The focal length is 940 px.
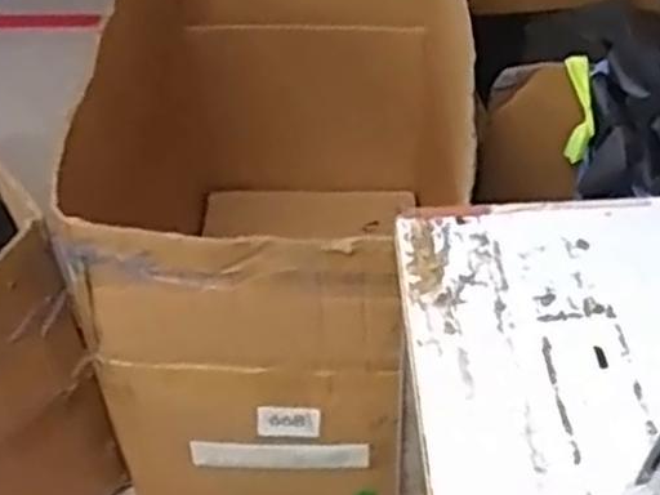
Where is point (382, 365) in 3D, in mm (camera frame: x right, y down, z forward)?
(59, 131, 1058)

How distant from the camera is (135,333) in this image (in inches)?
41.16

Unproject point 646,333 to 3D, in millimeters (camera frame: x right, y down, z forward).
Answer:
(214, 59, 625)

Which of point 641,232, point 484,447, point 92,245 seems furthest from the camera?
point 92,245

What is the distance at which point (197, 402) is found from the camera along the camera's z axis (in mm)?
1102

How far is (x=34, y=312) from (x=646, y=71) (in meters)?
0.72

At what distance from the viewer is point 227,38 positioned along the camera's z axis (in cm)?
154.0

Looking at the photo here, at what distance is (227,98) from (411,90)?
12.59 inches

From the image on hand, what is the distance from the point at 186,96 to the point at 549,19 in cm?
60.7

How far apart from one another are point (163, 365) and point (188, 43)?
637 millimetres

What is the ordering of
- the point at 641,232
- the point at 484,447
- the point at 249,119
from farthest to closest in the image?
the point at 249,119
the point at 641,232
the point at 484,447

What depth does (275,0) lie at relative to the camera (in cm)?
149.1

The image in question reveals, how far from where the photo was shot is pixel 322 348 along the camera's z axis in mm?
1040

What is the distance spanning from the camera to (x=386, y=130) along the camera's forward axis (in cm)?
172.8

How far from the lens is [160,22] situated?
1.43m

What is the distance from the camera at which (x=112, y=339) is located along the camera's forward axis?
106.3 cm

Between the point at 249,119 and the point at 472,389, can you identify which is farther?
the point at 249,119

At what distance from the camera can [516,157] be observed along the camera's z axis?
117.8 cm

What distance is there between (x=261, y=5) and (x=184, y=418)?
2.273 feet

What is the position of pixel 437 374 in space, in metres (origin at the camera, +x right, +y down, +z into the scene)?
(0.070, 0.083, 0.616)

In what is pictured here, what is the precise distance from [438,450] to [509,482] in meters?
0.05

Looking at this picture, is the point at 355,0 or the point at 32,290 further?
the point at 355,0

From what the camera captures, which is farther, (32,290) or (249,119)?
(249,119)
